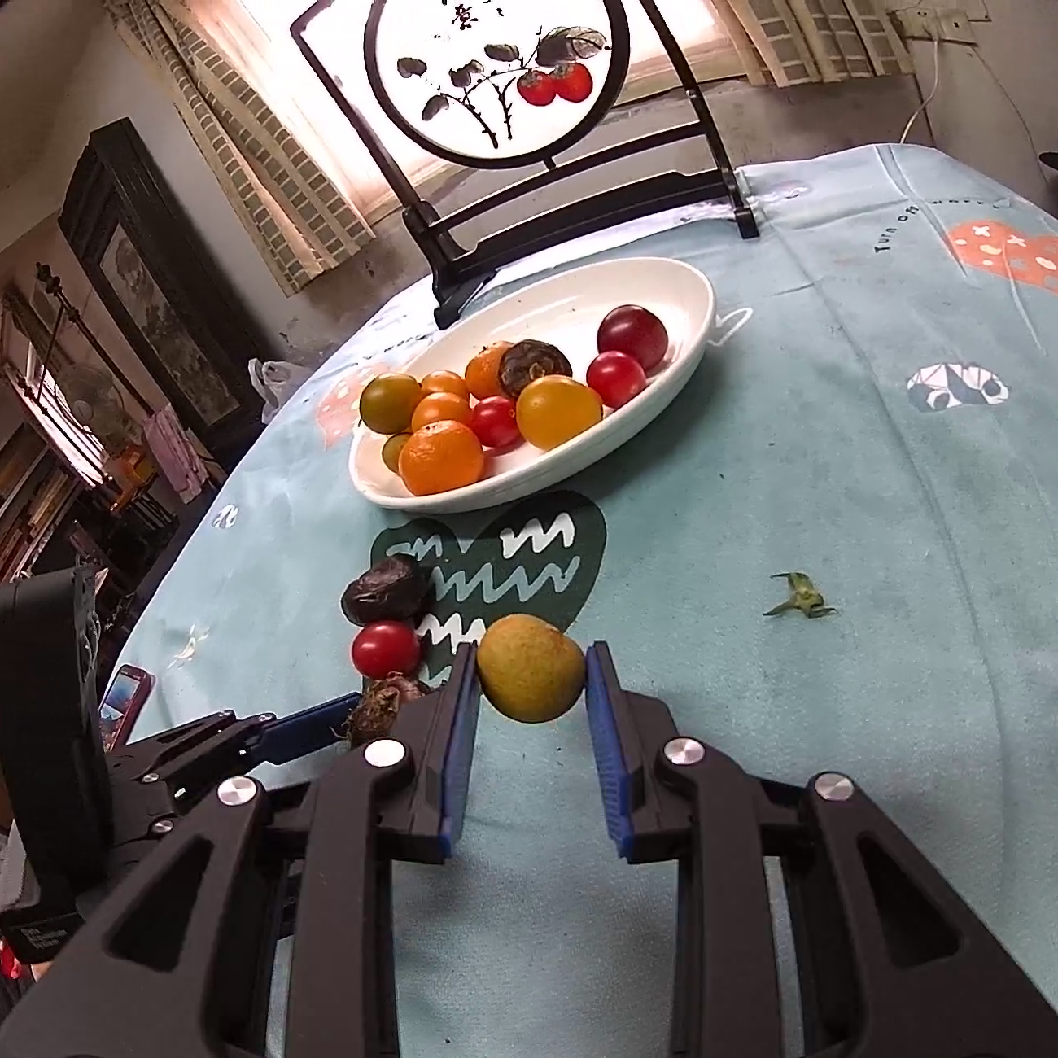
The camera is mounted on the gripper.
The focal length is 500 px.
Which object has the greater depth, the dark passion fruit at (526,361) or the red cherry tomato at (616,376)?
the dark passion fruit
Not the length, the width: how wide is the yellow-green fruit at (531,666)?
roughly 1.1 inches
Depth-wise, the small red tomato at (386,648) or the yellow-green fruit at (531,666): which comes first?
the yellow-green fruit
